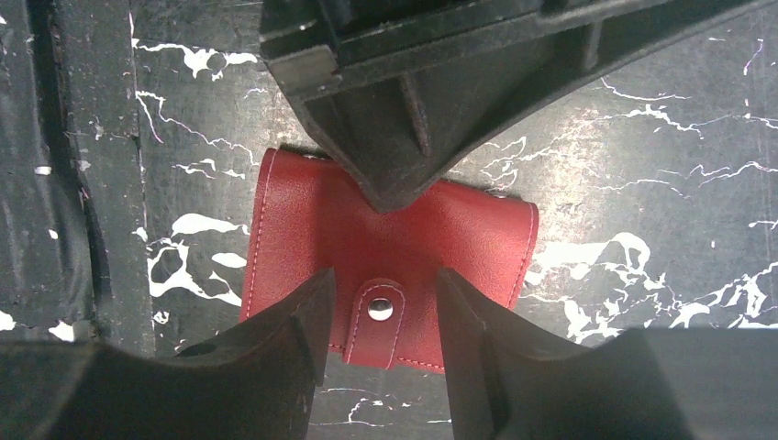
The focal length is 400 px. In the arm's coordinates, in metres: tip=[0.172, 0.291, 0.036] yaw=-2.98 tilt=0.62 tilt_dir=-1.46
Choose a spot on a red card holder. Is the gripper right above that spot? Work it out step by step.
Red card holder: pixel (462, 229)
Where the gripper would land: (384, 274)
Gap right in the image: about 0.029 m
Gap up in the image: about 0.018 m
Image right, in the arm's axes = (cos(yaw), sin(yaw)) = (cos(-2.98), sin(-2.98)) = (-0.987, -0.161)
Image up, in the arm's axes = (-sin(yaw), cos(yaw)) = (0.161, -0.987)
Move = gap right * image right + gap up * image up = 0.029 * (-0.987, -0.161) + 0.018 * (0.161, -0.987) = (-0.026, -0.022) m
New position = tip + move = (0.172, 0.291) + (-0.026, -0.022) = (0.146, 0.269) m
Distance to move = sqrt((-0.026)^2 + (-0.022)^2) = 0.034 m
Lined up (within 0.02 m)? 0.034 >= 0.02, so no
